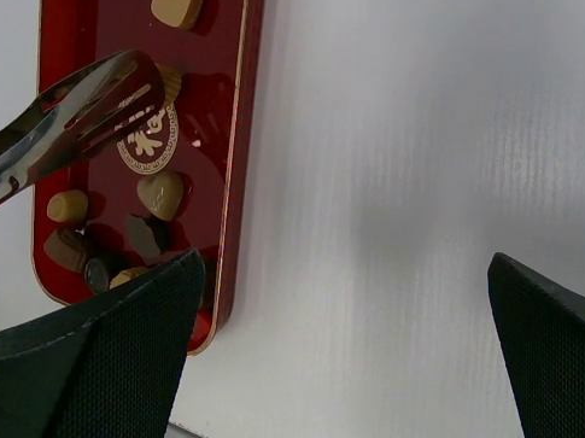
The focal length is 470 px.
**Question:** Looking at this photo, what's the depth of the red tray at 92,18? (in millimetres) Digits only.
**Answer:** 299

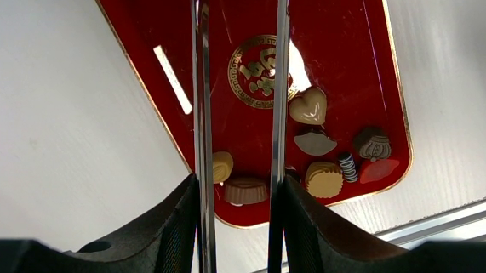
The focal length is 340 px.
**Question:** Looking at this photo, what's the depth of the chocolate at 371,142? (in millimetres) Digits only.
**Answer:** 255

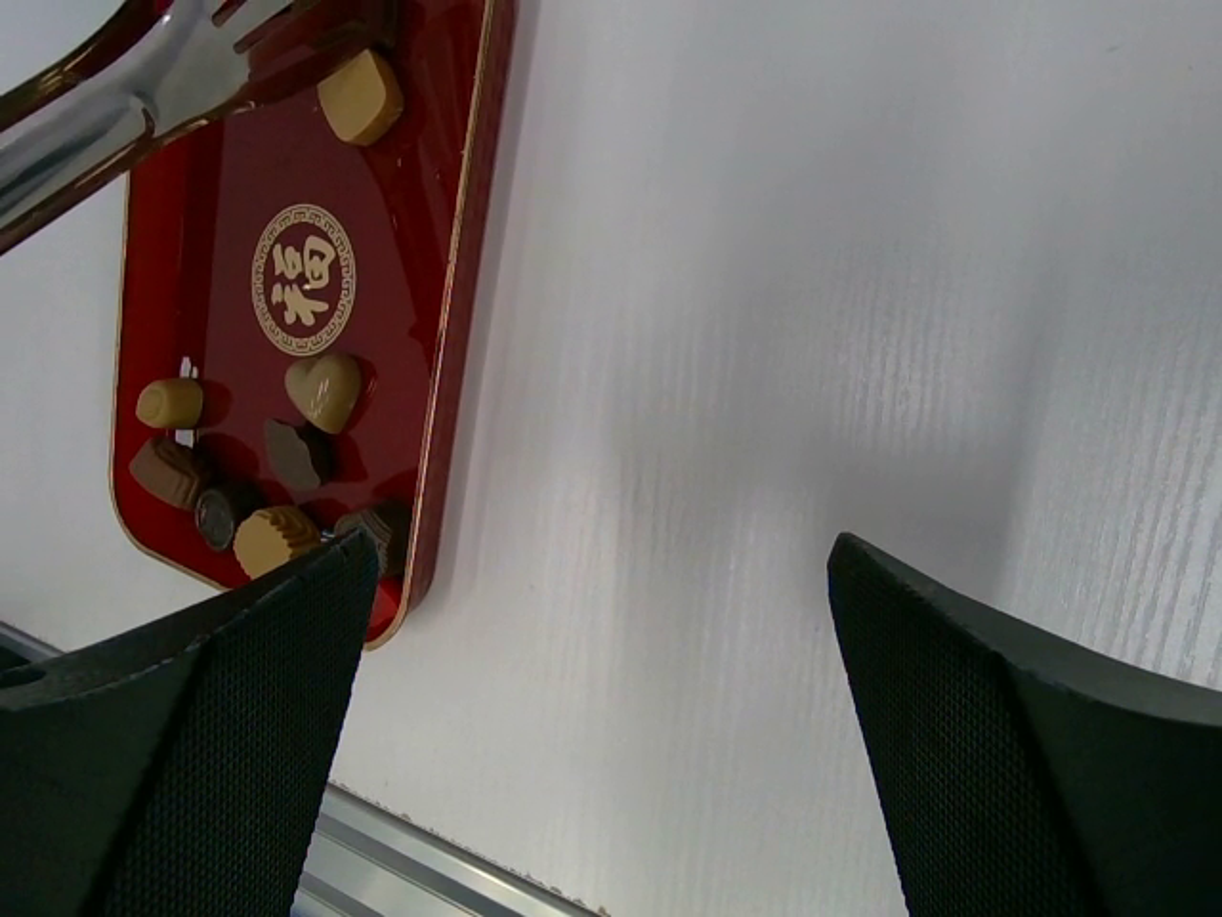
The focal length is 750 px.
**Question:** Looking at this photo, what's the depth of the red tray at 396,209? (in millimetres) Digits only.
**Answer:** 253

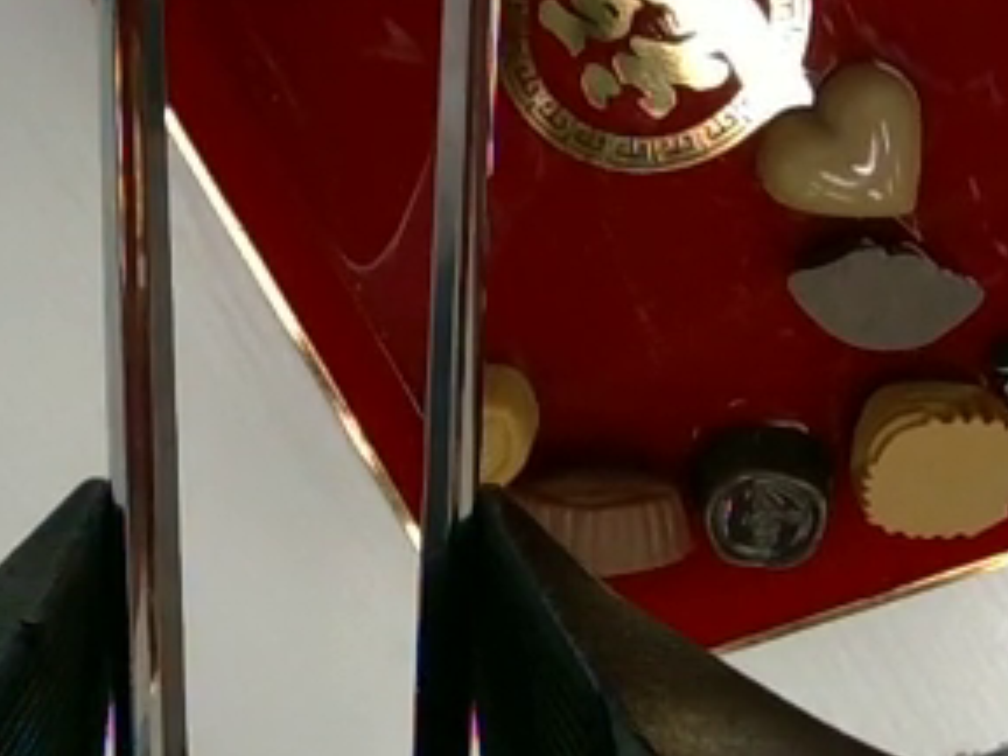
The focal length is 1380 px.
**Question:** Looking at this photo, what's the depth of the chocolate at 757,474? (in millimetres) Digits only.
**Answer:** 264

